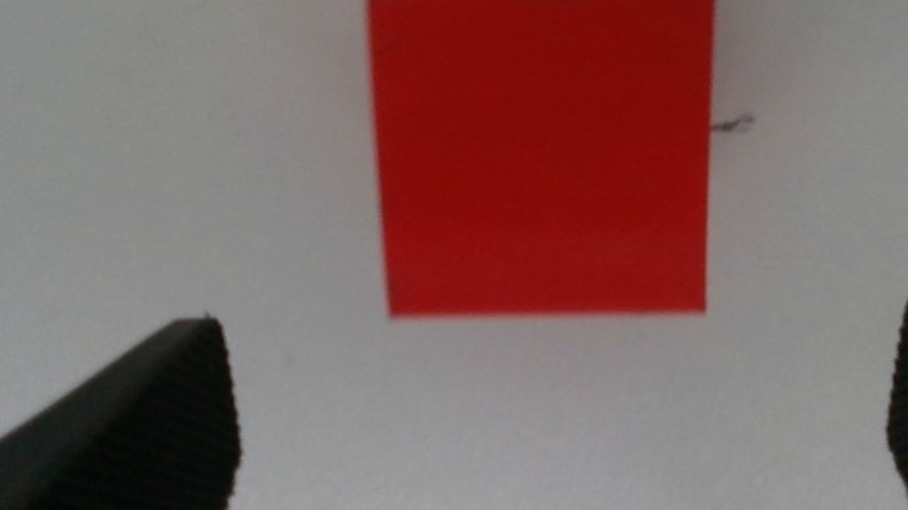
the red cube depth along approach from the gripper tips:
1 inch
